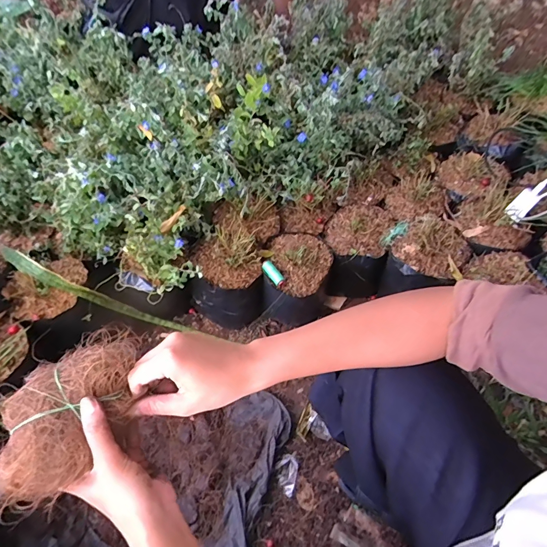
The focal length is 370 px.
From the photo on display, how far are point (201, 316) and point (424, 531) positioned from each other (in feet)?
1.835

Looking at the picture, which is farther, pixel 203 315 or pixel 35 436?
pixel 203 315

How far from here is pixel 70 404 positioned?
30.5 centimetres

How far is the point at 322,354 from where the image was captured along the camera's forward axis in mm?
344

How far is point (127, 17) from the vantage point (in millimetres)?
964

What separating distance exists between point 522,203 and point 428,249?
0.195 m

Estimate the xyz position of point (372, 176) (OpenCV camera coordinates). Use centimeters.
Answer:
(22.8, -22.3, 85.4)

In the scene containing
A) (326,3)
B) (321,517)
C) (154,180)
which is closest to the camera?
(321,517)

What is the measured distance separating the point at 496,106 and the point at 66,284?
1028 mm

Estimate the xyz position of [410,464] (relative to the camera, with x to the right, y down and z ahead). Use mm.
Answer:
(147, 205, 398)

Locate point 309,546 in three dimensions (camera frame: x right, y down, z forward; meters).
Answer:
(0.058, 0.447, 0.607)

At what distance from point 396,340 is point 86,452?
283mm

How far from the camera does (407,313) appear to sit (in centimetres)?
35.0

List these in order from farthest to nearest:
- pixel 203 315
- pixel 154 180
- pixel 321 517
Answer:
pixel 203 315, pixel 154 180, pixel 321 517

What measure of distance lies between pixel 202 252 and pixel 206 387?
45.8 cm

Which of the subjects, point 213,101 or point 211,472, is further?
point 213,101

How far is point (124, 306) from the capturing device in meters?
0.741

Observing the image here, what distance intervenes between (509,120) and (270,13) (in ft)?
2.093

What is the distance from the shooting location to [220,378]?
33.0cm

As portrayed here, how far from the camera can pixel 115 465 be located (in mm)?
295

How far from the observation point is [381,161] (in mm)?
930

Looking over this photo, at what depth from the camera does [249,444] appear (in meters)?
0.688

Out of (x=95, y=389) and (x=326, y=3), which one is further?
(x=326, y=3)
